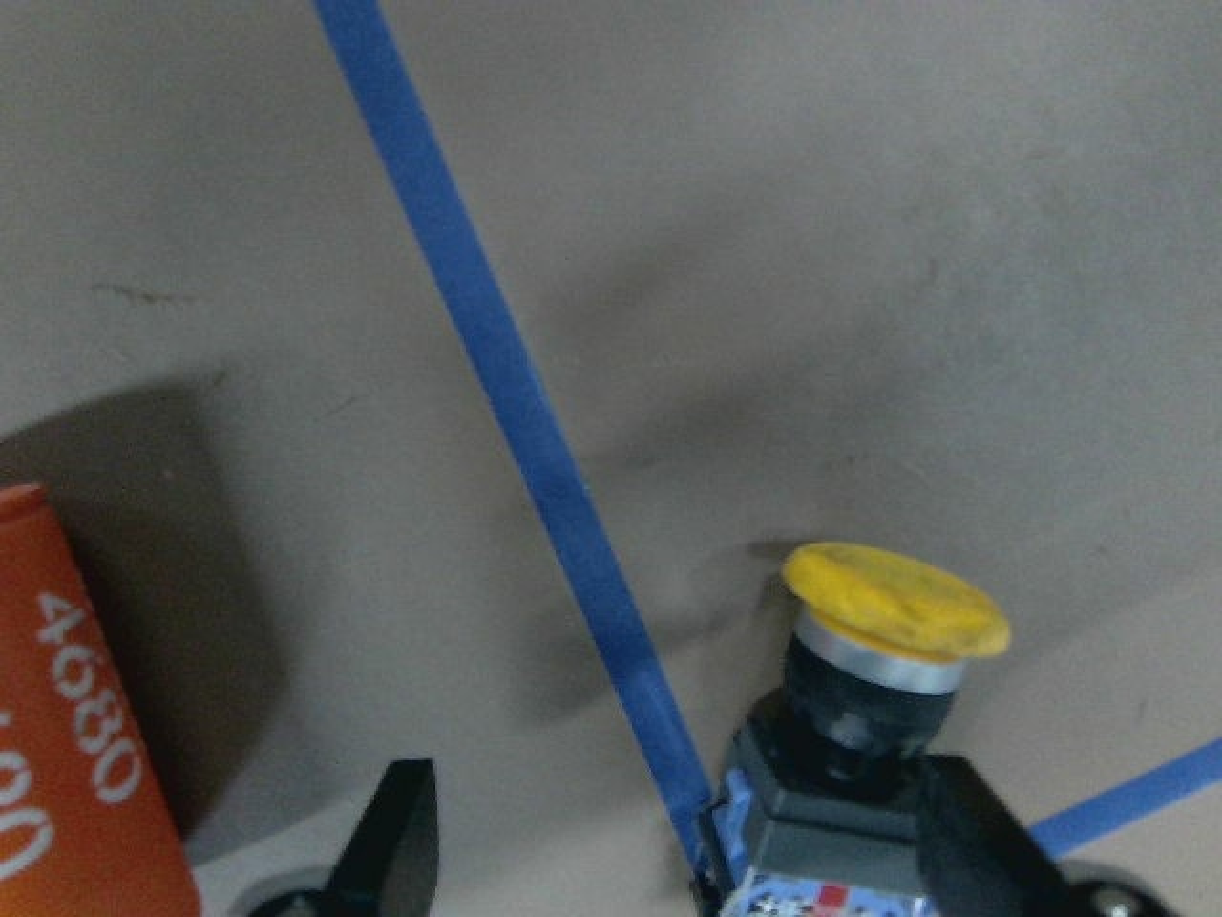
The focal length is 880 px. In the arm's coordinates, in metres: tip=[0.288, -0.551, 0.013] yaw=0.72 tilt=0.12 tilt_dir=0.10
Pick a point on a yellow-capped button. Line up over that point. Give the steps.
Yellow-capped button: at (884, 600)
Spot straight below the gripper: (670, 737)
Error right in the picture ≈ 0.029 m
Error up in the picture ≈ 0.038 m
Picture right, in the arm's axes = (cos(yaw), sin(yaw)) = (cos(0.72), sin(0.72)) = (0.752, 0.659)
Picture up, in the arm's axes = (-sin(yaw), cos(yaw)) = (-0.659, 0.752)
Move = error right · picture right + error up · picture up = 0.029 · (0.752, 0.659) + 0.038 · (-0.659, 0.752) = (-0.003, 0.048) m
Goal = tip + move = (0.288, -0.551) + (-0.003, 0.048) = (0.285, -0.503) m
Distance to move = √((-0.003)² + 0.048²) = 0.048 m
Lined up to begin with (within 0.02 m)? 0.048 ≥ 0.02, so no
